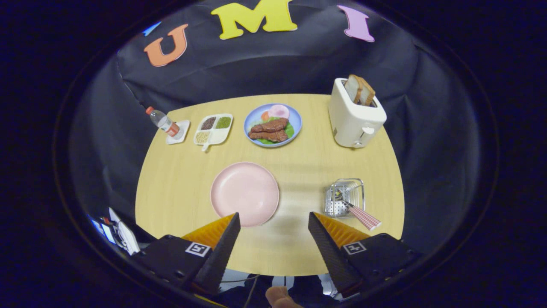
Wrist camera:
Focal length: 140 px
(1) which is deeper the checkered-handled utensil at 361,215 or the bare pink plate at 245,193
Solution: It would be the bare pink plate.
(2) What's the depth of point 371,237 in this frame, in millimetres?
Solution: Approximately 64 millimetres.
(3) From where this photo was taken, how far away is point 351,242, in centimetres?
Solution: 7.1 centimetres from the camera.
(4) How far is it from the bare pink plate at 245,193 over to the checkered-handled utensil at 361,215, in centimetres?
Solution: The distance is about 31.4 centimetres.
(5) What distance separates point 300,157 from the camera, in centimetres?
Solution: Roughly 43.5 centimetres.
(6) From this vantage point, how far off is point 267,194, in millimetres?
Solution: 377 millimetres or so.
